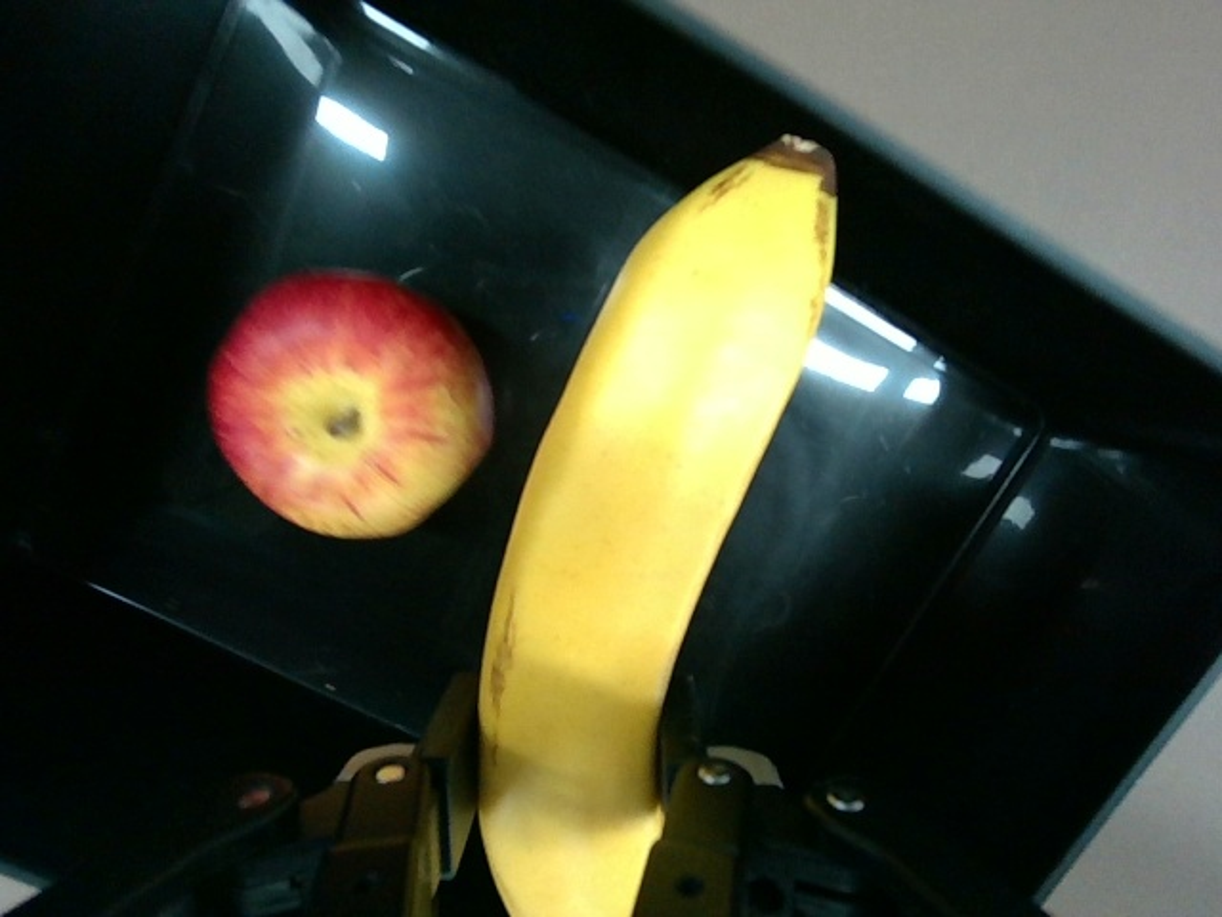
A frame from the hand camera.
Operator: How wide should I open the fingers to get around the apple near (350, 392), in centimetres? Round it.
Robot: 7 centimetres
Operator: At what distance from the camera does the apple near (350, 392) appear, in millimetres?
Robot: 184 millimetres
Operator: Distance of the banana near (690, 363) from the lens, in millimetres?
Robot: 120 millimetres
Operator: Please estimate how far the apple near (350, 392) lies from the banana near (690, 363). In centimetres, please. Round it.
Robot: 10 centimetres
